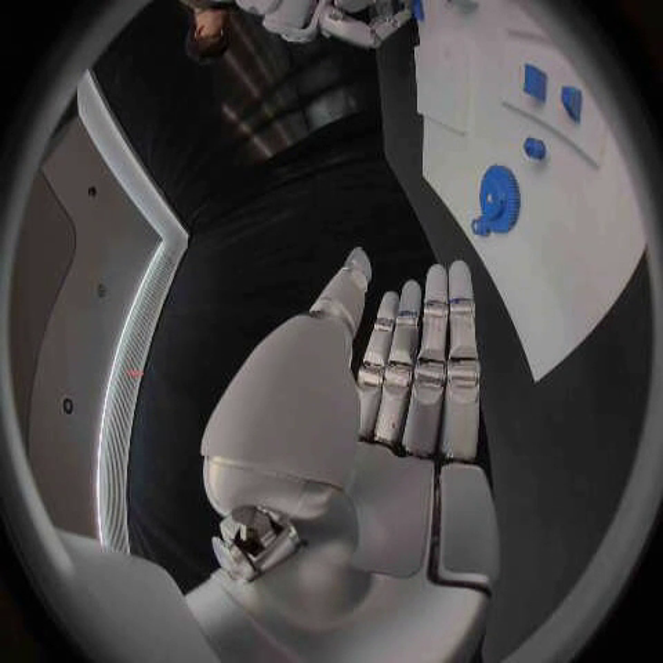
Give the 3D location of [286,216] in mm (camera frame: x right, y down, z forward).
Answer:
(-321, -632, 1161)

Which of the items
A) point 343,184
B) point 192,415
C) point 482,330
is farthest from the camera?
point 343,184

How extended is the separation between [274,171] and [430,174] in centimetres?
157.7

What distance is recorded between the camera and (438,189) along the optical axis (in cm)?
26.7

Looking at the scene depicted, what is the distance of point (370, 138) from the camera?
117.1cm

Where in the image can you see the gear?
[496, 200]

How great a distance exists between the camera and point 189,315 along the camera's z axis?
3.594 ft

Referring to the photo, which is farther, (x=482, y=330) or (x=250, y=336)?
(x=250, y=336)

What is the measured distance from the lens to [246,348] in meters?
0.868

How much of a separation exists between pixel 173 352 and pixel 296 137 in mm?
1582

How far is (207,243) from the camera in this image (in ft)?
4.472

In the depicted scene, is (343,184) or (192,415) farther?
(343,184)

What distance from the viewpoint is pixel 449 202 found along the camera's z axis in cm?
24.2

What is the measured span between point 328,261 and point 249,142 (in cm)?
117.4

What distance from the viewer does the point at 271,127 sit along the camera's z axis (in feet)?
3.404

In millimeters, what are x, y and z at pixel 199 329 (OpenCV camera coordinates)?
(-854, -16, 1017)

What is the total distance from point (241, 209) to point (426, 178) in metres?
1.603

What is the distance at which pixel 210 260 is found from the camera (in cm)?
124.9
